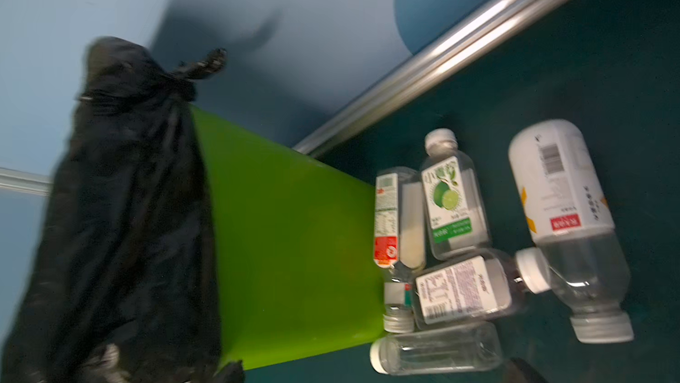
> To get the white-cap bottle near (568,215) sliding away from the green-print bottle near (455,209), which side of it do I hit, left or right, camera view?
left
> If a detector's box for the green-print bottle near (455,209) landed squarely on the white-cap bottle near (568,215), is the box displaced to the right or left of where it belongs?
right
